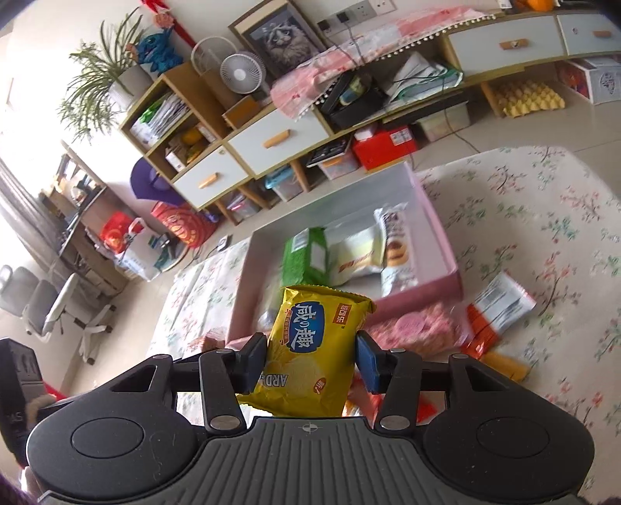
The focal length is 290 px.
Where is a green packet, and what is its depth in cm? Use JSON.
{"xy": [305, 260], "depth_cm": 32.2}
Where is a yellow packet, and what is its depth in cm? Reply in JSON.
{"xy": [307, 374], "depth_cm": 12.4}
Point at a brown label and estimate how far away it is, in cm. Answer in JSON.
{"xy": [344, 309], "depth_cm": 14.1}
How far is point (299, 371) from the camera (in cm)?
12.5
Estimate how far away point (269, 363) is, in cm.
12.9
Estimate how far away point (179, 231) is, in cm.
150.7
